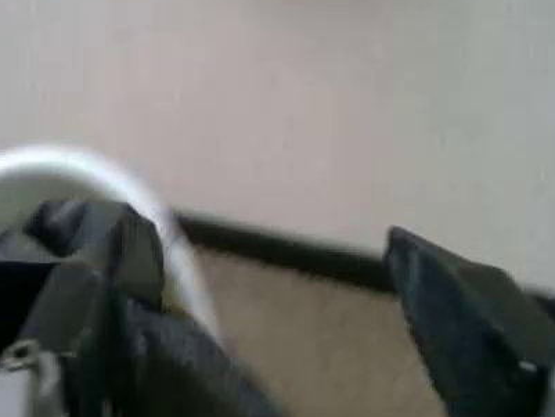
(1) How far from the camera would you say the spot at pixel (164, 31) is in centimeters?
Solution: 50.7 centimeters
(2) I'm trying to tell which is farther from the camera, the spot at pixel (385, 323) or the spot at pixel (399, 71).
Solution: the spot at pixel (385, 323)
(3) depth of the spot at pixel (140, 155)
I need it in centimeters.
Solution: 63.0 centimeters
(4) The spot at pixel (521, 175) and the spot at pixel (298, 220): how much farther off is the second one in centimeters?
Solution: 12.8 centimeters
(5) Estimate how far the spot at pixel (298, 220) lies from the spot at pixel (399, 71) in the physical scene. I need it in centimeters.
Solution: 21.0 centimeters
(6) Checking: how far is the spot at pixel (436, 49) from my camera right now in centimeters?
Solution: 44.3 centimeters
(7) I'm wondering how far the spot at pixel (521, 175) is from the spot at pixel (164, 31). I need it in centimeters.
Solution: 39.2 centimeters
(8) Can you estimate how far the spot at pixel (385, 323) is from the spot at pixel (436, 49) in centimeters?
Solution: 28.3 centimeters
